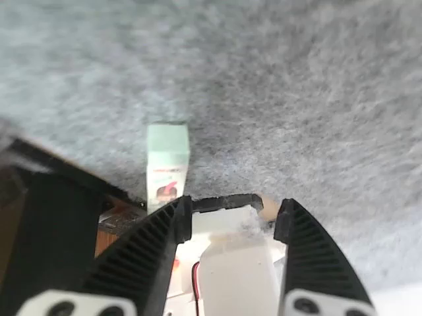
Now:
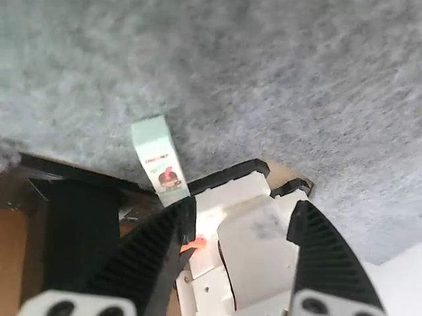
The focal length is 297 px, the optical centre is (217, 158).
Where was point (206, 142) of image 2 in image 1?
[211, 168]
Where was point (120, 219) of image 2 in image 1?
[99, 224]
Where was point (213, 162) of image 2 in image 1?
[211, 188]
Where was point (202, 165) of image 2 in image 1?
[199, 188]
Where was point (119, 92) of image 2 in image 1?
[143, 99]
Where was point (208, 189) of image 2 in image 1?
[197, 212]
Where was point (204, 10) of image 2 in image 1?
[260, 43]
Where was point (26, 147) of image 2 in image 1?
[21, 131]
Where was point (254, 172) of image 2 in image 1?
[248, 206]
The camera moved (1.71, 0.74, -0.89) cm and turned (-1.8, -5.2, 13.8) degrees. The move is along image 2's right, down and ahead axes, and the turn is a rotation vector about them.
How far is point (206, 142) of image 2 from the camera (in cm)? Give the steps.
Same point in image 1: (211, 168)
Lens distortion: small
With the camera's turn undone = (211, 168) rotated by (1.8, 5.2, -13.8) degrees = (239, 157)
Shift in x = 239 − 206 = 33 px
Pixels from centre = 239 − 217 = 22 px
Depth = (focal length × move right − pixels from centre × move ahead) / shift = (297 × 1.71 − 22 × (-0.89)) / 33 = (507.87 − (-19.58)) / 33 = 527.45 / 33 = 16.0 cm
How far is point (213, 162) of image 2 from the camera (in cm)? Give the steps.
Same point in image 1: (211, 188)
Lens distortion: small
With the camera's turn undone = (211, 188) rotated by (1.8, 5.2, -13.8) degrees = (244, 176)
Shift in x = 244 − 213 = 31 px
Pixels from centre = 244 − 217 = 27 px
Depth = (focal length × move right − pixels from centre × move ahead) / shift = (297 × 1.71 − 27 × (-0.89)) / 31 = (507.87 − (-24.03)) / 31 = 531.9 / 31 = 17.2 cm
